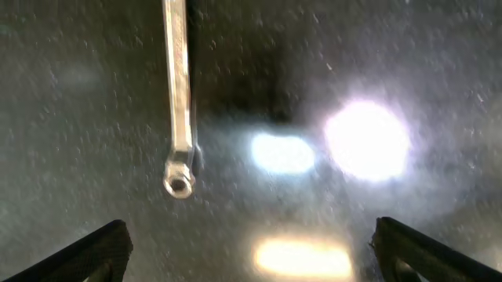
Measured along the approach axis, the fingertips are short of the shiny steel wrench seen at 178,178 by 0.067 metres.
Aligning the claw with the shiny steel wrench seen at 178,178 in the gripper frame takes 0.050 metres left and 0.023 metres down.
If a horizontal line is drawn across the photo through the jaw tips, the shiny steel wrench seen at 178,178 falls above it.
